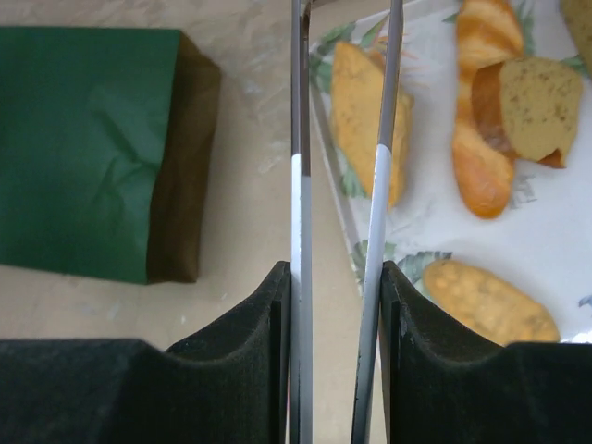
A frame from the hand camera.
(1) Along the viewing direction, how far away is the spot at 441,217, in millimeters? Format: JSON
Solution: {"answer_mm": 378}
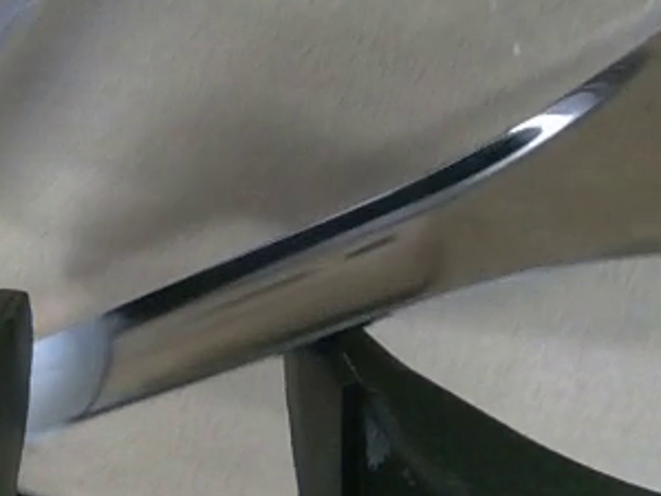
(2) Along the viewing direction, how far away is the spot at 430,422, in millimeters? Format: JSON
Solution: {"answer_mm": 95}
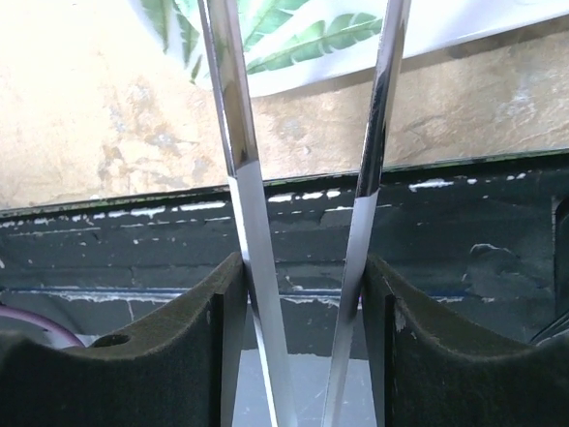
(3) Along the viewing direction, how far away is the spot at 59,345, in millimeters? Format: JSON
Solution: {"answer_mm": 379}
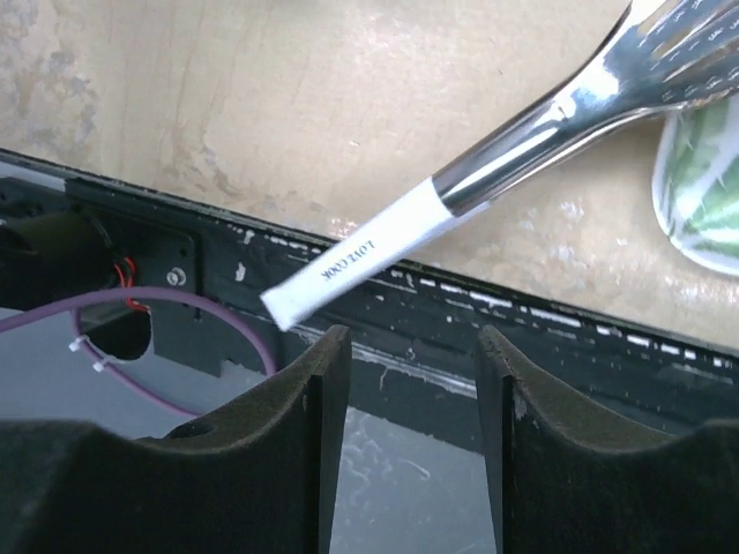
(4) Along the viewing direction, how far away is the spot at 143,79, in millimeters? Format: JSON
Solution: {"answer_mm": 348}
